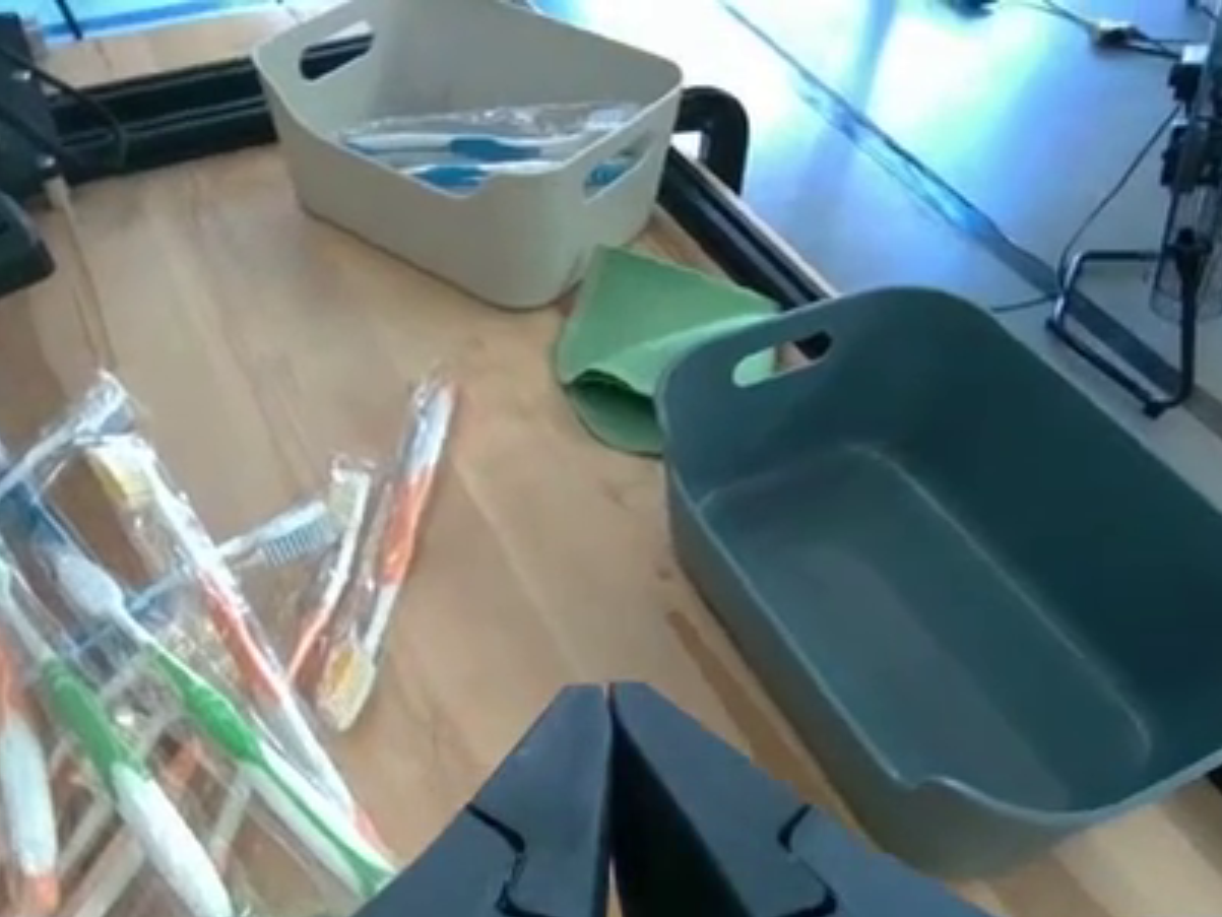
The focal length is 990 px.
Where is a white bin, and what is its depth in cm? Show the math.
Pixel: (467, 56)
Endpoints: (256, 65), (649, 206)
Apparent span = √((649 − 256)² + (206 − 65)²) = 418 px
Real span ≈ 21.7 cm
Depth = focal length × real span ÷ apparent span = 990 × 21.7 ÷ 418 = 51.4 cm
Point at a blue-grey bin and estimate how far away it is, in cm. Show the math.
Pixel: (1031, 641)
Endpoints: (807, 308), (1153, 798)
Apparent span = √((1153 − 807)² + (798 − 308)²) = 600 px
Real span ≈ 20.8 cm
Depth = focal length × real span ÷ apparent span = 990 × 20.8 ÷ 600 = 34.3 cm
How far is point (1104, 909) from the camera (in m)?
0.312
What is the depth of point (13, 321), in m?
0.486
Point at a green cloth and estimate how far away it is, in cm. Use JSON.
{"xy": [650, 306], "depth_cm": 48.0}
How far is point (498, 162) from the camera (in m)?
0.515
